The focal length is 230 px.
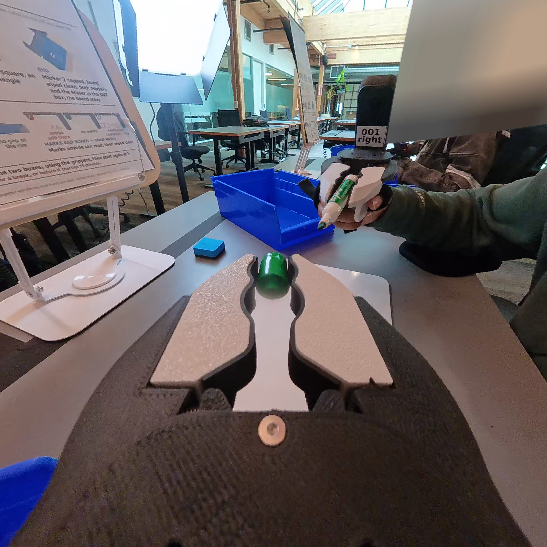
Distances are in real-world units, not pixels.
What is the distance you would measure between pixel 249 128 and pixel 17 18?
3.952 meters

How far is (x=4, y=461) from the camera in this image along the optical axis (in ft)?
0.640

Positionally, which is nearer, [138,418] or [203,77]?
[138,418]

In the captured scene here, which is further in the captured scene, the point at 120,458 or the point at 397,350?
the point at 397,350

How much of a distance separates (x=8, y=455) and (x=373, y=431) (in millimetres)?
317

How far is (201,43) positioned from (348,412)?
837 mm

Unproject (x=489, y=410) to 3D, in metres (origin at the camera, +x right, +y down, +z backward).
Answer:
(0.219, 0.139, -0.233)

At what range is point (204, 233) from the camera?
1.856ft

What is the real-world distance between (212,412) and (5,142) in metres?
0.376

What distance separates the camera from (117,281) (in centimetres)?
38.8

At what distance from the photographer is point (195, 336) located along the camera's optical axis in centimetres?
7.7

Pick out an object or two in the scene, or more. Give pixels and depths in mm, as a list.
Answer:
- dark green sleeve (461, 213): 390 mm

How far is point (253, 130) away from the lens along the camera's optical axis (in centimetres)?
336.6

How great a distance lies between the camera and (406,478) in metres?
0.043

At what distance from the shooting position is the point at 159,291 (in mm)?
383

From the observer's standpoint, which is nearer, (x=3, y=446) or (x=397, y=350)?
(x=397, y=350)

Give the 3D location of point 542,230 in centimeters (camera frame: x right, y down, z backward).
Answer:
(38.6, -6.3, -33.0)

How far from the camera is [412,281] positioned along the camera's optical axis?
41.0 cm
